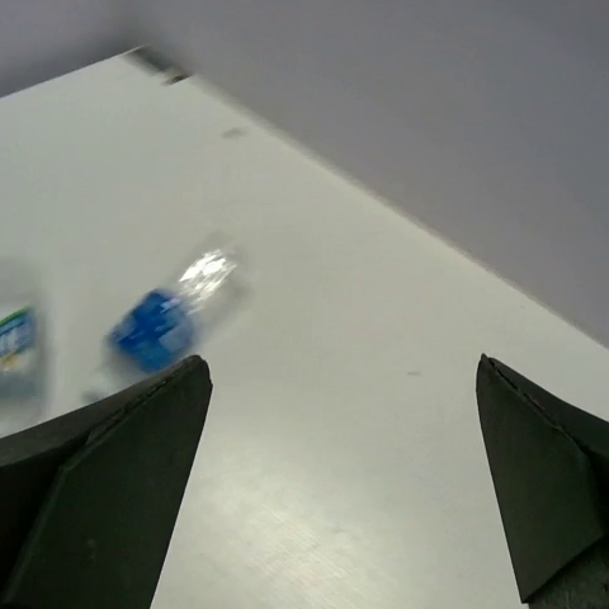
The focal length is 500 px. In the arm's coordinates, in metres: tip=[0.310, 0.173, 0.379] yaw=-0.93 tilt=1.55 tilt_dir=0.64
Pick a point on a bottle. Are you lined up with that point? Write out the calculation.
Bottle: at (178, 314)
Going straight down, the gripper lands at: (273, 583)
Error right in the picture: about -0.125 m
Error up in the picture: about 0.228 m
Picture right, in the arm's axes = (cos(yaw), sin(yaw)) = (cos(-0.93), sin(-0.93)) = (0.598, -0.802)
Picture up, in the arm's axes = (-sin(yaw), cos(yaw)) = (0.802, 0.598)
Move = error right * picture right + error up * picture up = -0.125 * (0.598, -0.802) + 0.228 * (0.802, 0.598) = (0.108, 0.237) m
Target = tip + move = (0.310, 0.173) + (0.108, 0.237) = (0.418, 0.410) m
Length of the move = sqrt(0.108^2 + 0.237^2) = 0.260 m
Lined up (within 0.02 m)? 0.260 >= 0.02, so no
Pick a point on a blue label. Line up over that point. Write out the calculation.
Blue label: at (155, 333)
Going straight down, the gripper lands at: (273, 583)
Error right in the picture: about -0.143 m
Error up in the picture: about 0.205 m
Picture right, in the arm's axes = (cos(yaw), sin(yaw)) = (cos(-0.93), sin(-0.93)) = (0.598, -0.802)
Picture up, in the arm's axes = (-sin(yaw), cos(yaw)) = (0.802, 0.598)
Move = error right * picture right + error up * picture up = -0.143 * (0.598, -0.802) + 0.205 * (0.802, 0.598) = (0.079, 0.237) m
Target = tip + move = (0.310, 0.173) + (0.079, 0.237) = (0.389, 0.410) m
Length of the move = sqrt(0.079^2 + 0.237^2) = 0.250 m
Lined up before moving (within 0.02 m)? 0.250 >= 0.02, so no
